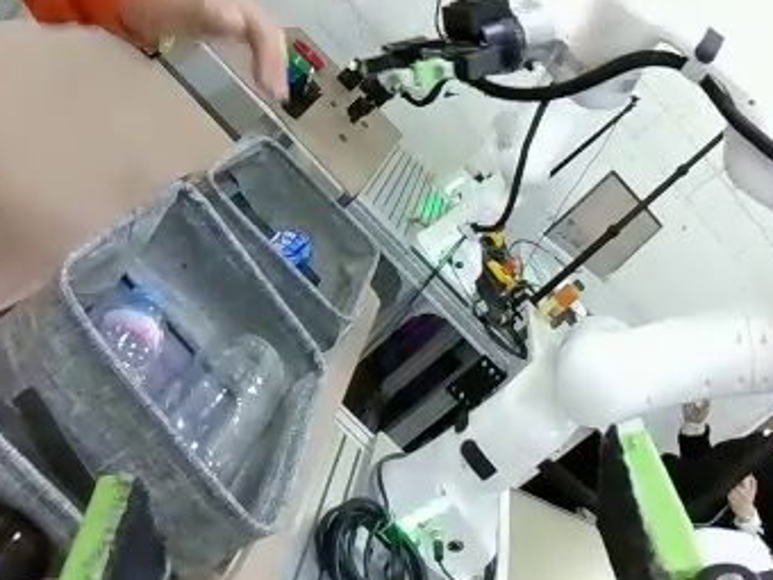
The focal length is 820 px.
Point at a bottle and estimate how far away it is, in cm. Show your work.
Pixel: (133, 324)
Opposite edges: (114, 303), (159, 348)
Apparent size = √((159 - 114)² + (348 - 303)²) = 64 px
Physical size ≈ 5.5 cm
Distance = focal length · physical size / apparent size = 820 · 5.5 / 64 = 70.5 cm
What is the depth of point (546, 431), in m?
0.987
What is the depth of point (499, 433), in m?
1.008
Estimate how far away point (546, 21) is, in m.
0.911
